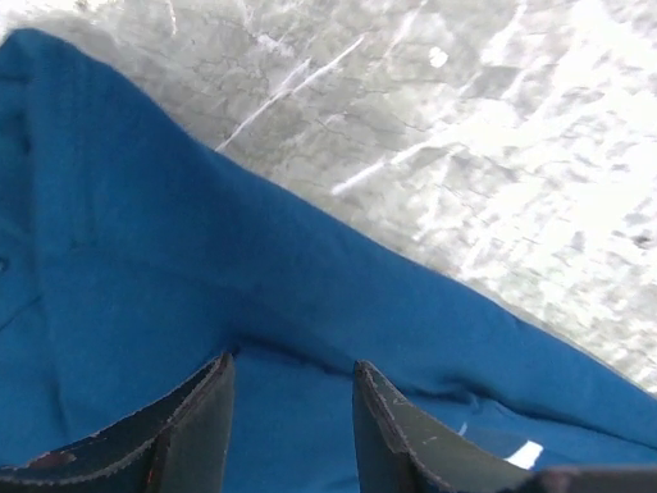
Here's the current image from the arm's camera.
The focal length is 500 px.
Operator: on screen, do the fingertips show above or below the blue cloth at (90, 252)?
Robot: below
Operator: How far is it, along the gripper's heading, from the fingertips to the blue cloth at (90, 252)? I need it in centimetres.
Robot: 4.1
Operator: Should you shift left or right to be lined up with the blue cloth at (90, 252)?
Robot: left
